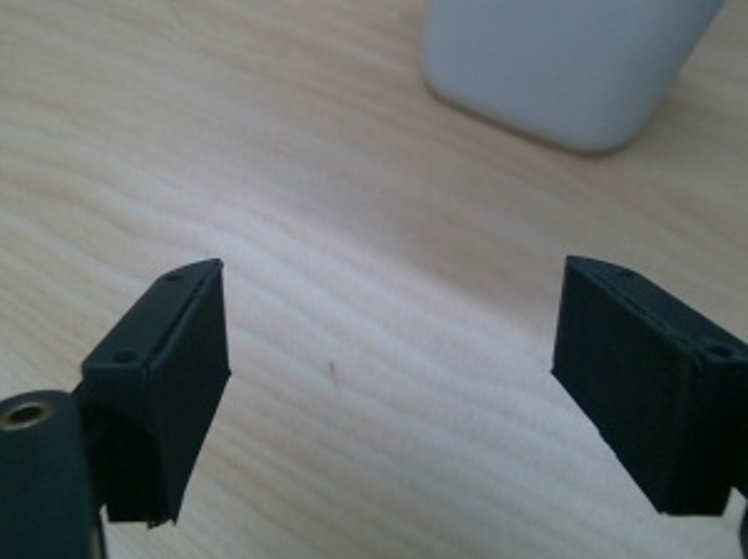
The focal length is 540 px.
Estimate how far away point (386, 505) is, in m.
0.152
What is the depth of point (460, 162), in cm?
23.0
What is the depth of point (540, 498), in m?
0.153
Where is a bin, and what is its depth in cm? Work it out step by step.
Location: (567, 38)
Endpoints: (423, 58), (687, 58)
Size in the image = 687 - 423 = 264 px
True size ~ 10.1 cm
Depth = focal length * true size / size in the image = 540 * 10.1 / 264 = 20.7 cm
